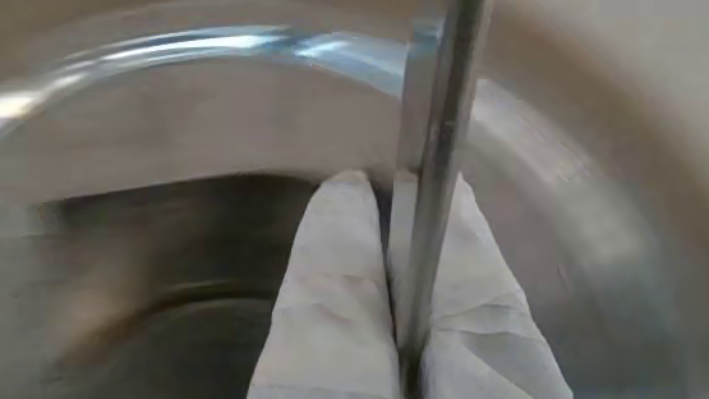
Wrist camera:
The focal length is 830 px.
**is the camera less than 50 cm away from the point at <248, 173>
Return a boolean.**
True

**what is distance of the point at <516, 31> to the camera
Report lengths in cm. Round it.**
About 27 cm.

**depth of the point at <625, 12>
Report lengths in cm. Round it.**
About 29 cm.

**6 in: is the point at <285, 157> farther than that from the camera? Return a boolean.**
True

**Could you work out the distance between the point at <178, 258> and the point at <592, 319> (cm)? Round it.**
About 12 cm.

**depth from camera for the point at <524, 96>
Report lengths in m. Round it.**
About 0.26 m.

